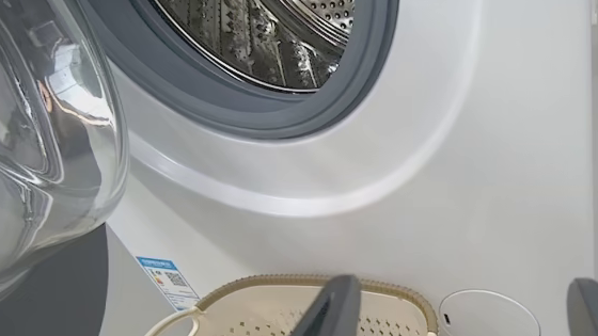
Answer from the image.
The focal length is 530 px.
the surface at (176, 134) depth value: 0.561 meters
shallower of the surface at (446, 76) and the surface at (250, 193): the surface at (446, 76)
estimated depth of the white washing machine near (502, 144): 0.354 meters
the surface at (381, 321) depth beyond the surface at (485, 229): 0.116 meters
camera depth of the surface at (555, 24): 0.290 meters
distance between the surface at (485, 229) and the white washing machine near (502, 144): 0.088 meters
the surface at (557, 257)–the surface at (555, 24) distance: 0.193 meters
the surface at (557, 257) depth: 0.383 meters
